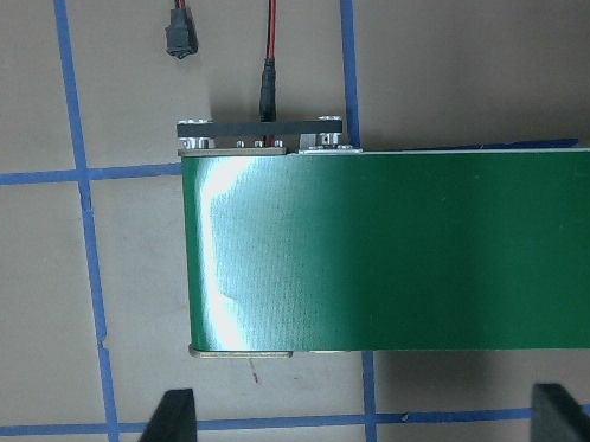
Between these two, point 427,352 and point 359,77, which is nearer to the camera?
point 359,77

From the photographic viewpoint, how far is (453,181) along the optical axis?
0.39 m

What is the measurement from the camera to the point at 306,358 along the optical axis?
1.643 ft

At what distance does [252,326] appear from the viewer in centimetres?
41.9

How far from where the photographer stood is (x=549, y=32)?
1.428 ft

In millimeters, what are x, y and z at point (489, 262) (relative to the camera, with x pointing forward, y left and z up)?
(397, -142, -30)

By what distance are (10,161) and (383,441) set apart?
41.8 cm

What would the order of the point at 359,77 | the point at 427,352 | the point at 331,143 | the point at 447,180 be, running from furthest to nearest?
the point at 427,352, the point at 359,77, the point at 331,143, the point at 447,180

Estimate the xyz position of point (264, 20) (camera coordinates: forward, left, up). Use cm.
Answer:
(45.2, 2.5, 16.6)

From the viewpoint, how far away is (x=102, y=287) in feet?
1.65

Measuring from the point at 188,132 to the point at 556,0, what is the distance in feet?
1.02

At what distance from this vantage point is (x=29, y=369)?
524 mm

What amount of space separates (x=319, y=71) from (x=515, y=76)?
0.534 feet

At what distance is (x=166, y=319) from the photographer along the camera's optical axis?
505 mm

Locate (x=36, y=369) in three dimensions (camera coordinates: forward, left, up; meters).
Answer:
(0.524, 0.240, -0.137)

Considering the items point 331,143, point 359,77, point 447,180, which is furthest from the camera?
point 359,77

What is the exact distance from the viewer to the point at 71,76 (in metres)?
0.47

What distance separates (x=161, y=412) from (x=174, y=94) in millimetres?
374

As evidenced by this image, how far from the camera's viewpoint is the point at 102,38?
0.47 m

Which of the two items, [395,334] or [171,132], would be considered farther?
[171,132]

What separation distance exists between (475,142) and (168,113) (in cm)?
26.2

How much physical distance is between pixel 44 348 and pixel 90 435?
93 millimetres
